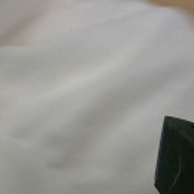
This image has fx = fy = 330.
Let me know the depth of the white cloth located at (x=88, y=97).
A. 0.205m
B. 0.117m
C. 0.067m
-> A
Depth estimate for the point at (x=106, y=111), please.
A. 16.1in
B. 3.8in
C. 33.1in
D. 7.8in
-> D
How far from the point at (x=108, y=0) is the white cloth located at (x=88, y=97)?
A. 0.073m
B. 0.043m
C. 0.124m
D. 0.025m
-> C
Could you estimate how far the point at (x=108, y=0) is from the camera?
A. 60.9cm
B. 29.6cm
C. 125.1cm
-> B
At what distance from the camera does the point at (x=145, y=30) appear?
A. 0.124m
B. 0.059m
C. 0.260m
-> C
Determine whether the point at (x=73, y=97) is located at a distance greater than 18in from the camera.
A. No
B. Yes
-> A
